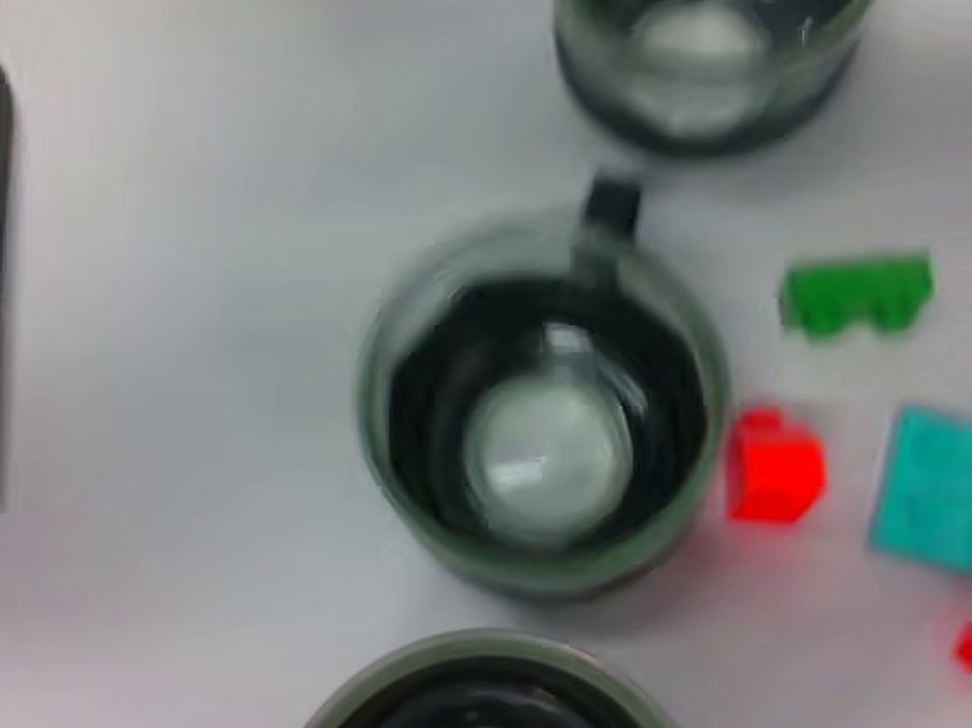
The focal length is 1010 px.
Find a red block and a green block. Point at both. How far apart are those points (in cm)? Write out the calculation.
Red block: pixel (776, 477), depth ≈ 20.8 cm
Green block: pixel (828, 296), depth ≈ 23.5 cm
Gap in the image plane ≈ 4.3 cm
Depth gap = 23.5 - 20.8 = 2.7 cm
Distance = √(gap in the image plane² + depth gap²) = √(4.3² + 2.7²) = 5.1 cm
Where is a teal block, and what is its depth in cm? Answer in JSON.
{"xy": [922, 522], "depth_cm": 22.6}
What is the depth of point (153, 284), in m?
0.280
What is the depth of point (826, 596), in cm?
23.1
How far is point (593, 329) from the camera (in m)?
0.236
